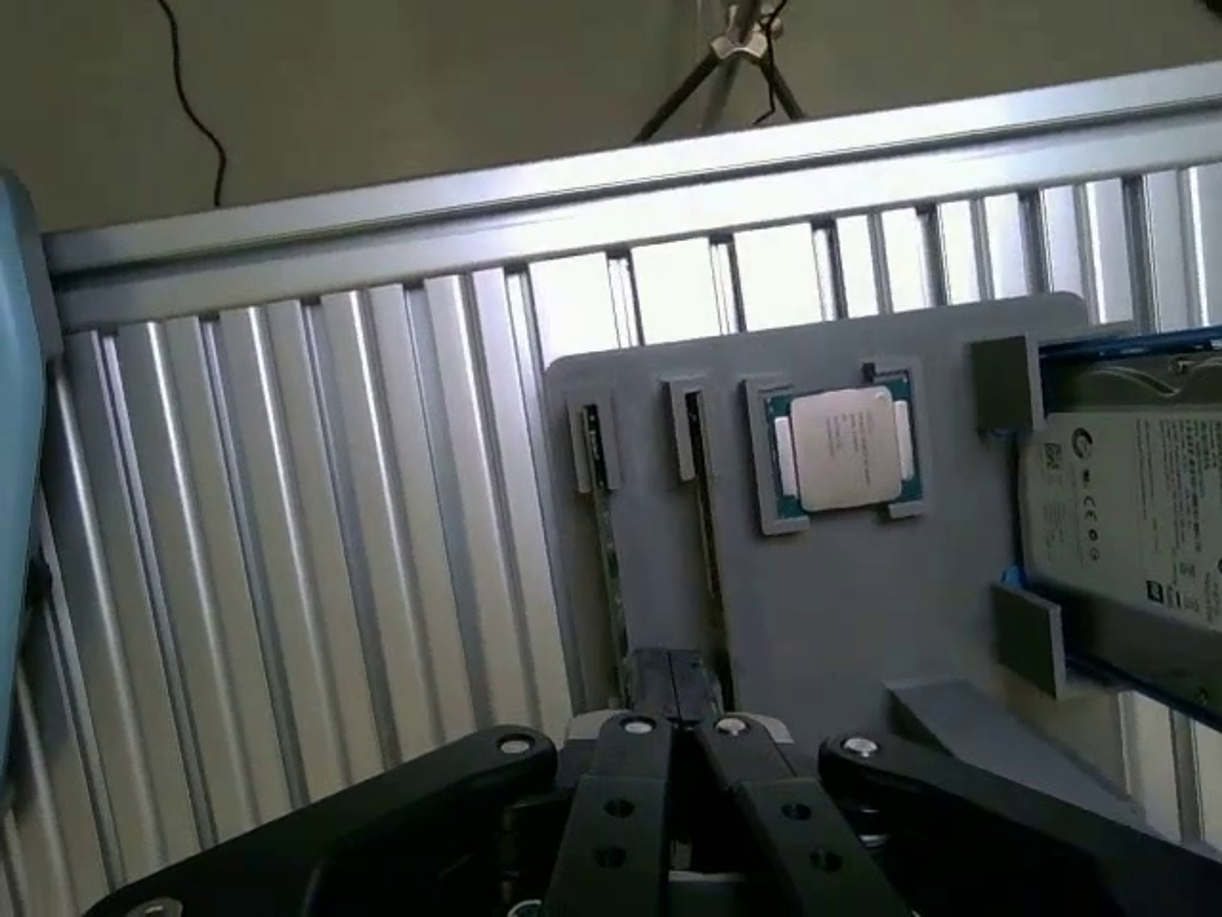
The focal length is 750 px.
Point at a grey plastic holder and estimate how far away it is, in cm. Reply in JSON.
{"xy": [833, 606], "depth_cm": 29.2}
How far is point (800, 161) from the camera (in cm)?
28.6
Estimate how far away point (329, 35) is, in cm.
107.8
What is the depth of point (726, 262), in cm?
29.2
